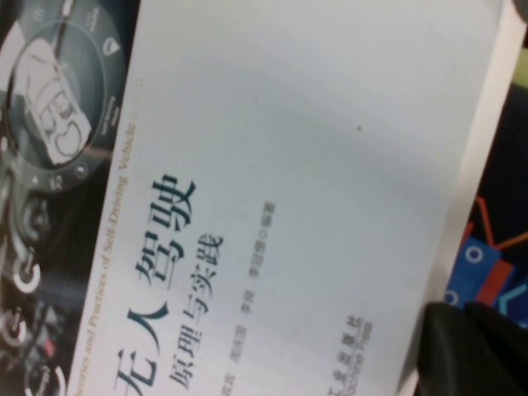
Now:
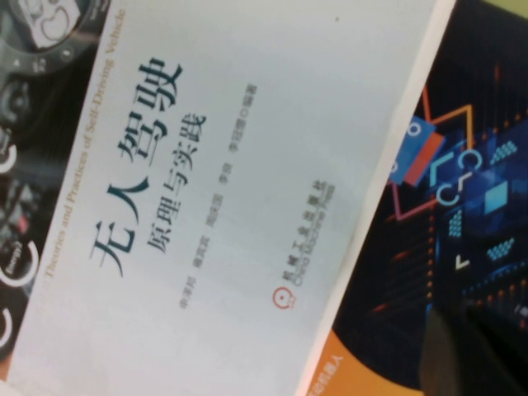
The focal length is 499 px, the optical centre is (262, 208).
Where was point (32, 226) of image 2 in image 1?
[58, 350]
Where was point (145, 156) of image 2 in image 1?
[163, 279]
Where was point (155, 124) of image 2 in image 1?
[171, 244]
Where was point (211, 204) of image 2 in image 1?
[234, 336]
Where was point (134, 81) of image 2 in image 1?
[148, 198]
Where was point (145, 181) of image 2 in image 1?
[164, 306]
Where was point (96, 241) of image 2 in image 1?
[119, 371]
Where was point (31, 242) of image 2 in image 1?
[58, 368]
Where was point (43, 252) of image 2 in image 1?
[69, 379]
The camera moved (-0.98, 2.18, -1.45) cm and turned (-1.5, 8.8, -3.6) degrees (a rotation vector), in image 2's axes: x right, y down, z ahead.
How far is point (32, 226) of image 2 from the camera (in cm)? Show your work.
Same point in image 1: (58, 350)
Lens distortion: small
With the camera's turn undone = (58, 350) rotated by (1.5, -8.8, 3.6) degrees = (-45, 330)
Parallax in y = 330 - 226 = 104 px
Pixels from centre = 330 - 208 = 122 px
Depth = (focal length * move down - pixels from centre * move ahead) / parallax = (499 * 2.18 - 122 * (-1.45)) / 104 = (1087.82 - (-176.9)) / 104 = 1264.72 / 104 = 12.2 cm
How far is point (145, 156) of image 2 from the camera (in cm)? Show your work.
Same point in image 1: (163, 279)
Lens distortion: small
With the camera's turn undone = (163, 279) rotated by (1.5, -8.8, 3.6) degrees = (77, 259)
Parallax in y = 259 - 156 = 103 px
Pixels from centre = 259 - 208 = 51 px
Depth = (focal length * move down - pixels from centre * move ahead) / parallax = (499 * 2.18 - 51 * (-1.45)) / 103 = (1087.82 - (-73.95)) / 103 = 1161.77 / 103 = 11.3 cm
